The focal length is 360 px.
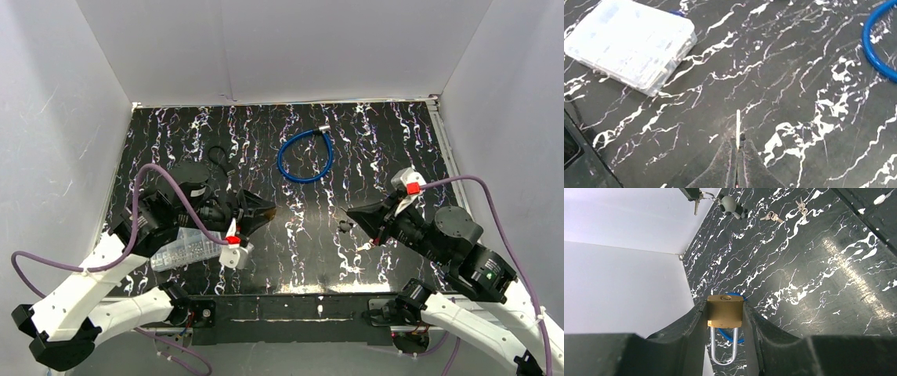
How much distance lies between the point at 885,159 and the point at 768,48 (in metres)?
0.24

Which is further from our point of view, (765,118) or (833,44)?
(833,44)

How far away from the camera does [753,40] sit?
1.881 feet

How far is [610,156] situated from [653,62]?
15.0 cm

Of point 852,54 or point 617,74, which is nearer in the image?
point 852,54

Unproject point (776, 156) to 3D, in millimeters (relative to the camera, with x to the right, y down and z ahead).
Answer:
(60, 80, 457)

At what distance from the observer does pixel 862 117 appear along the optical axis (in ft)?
1.50

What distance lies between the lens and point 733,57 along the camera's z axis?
56.4cm

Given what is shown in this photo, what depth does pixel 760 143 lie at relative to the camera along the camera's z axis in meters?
0.47

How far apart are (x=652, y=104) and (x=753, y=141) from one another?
17.6 cm

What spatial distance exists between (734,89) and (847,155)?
187 millimetres

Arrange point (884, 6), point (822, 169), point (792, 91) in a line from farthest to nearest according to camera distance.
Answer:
point (884, 6) > point (792, 91) > point (822, 169)

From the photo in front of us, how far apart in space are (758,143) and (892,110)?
7.00 inches

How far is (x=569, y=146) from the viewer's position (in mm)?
543

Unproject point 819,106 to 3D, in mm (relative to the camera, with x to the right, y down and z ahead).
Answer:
(121, 16, 481)

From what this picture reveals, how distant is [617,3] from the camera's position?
63.5 cm

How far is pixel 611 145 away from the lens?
0.53 m

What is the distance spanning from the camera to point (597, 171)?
20.30 inches

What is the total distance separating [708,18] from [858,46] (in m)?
0.26

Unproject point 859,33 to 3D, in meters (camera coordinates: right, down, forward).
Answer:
(0.193, -0.091, 0.530)

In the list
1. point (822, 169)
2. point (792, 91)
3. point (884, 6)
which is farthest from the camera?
point (884, 6)

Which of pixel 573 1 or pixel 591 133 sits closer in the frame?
pixel 591 133

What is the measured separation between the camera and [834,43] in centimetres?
53.3
